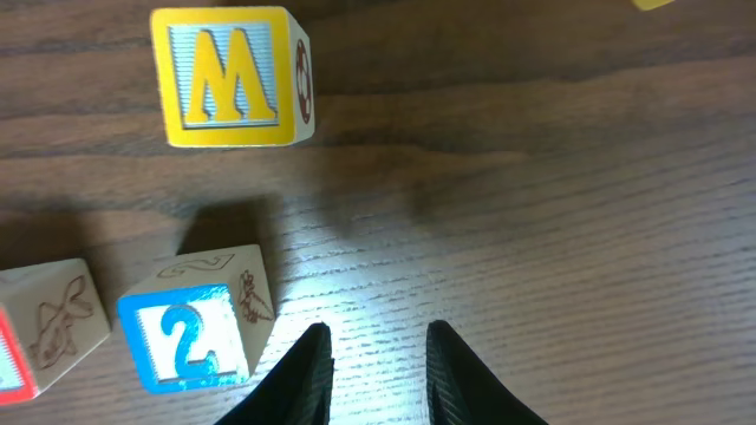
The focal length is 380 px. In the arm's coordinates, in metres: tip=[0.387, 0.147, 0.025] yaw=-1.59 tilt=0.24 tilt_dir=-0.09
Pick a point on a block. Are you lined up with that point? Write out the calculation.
Block: pixel (197, 318)
Where the gripper would land: (373, 292)
Gap right in the image ≈ -0.046 m
Gap up in the image ≈ 0.006 m (measured parallel to the ground, though from here the point appears below the landing spot)
Image right, in the arm's axes = (cos(yaw), sin(yaw)) = (cos(-1.59), sin(-1.59)) = (-0.019, -1.000)
Image up, in the arm's axes = (-sin(yaw), cos(yaw)) = (1.000, -0.019)
Move = gap right * image right + gap up * image up = -0.046 * (-0.019, -1.000) + 0.006 * (1.000, -0.019) = (0.007, 0.046) m
Goal = tip + move = (0.387, 0.147) + (0.007, 0.046) = (0.394, 0.193) m
Length of the move = sqrt(0.007^2 + 0.046^2) = 0.047 m
Lined up (within 0.02 m)? 0.047 >= 0.02, so no
